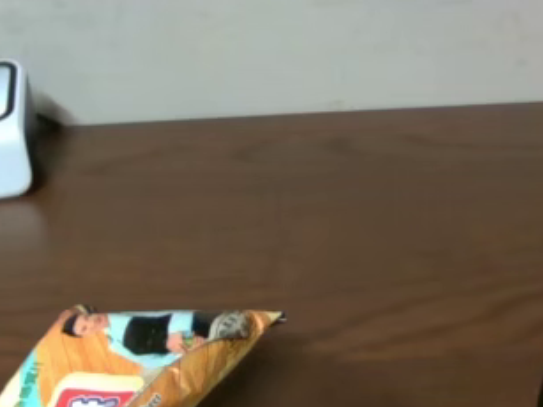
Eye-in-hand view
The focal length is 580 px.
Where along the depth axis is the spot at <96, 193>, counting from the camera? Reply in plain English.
The spot at <96, 193> lies at roughly 47.8 cm from the camera.
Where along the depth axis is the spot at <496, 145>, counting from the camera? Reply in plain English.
The spot at <496, 145> lies at roughly 52.6 cm from the camera.
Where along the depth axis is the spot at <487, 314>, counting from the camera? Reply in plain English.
The spot at <487, 314> lies at roughly 34.0 cm from the camera.
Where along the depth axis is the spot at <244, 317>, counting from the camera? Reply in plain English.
The spot at <244, 317> lies at roughly 25.6 cm from the camera.
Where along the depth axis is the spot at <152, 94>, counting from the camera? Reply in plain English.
The spot at <152, 94> lies at roughly 58.9 cm from the camera.
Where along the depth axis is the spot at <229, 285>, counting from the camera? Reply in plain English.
The spot at <229, 285> lies at roughly 37.0 cm from the camera.
